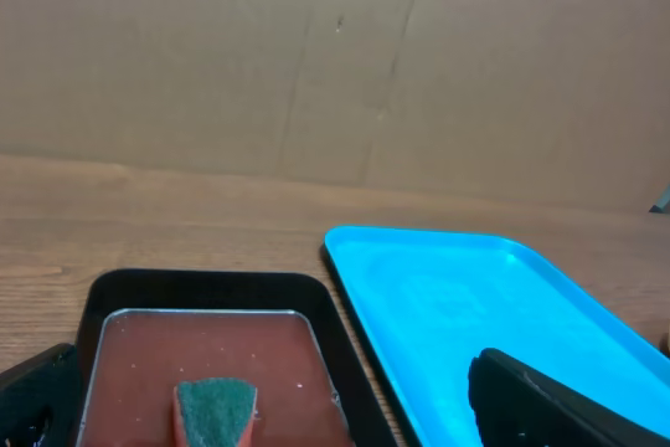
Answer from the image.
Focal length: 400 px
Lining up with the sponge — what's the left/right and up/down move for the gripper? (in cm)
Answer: left: 4; down: 13
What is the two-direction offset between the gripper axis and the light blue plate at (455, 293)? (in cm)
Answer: right: 20; down: 19
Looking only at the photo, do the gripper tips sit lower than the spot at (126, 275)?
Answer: yes
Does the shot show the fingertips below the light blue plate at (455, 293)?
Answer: yes
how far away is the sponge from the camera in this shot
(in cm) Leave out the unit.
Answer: 25
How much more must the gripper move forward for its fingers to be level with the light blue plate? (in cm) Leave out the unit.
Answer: 29
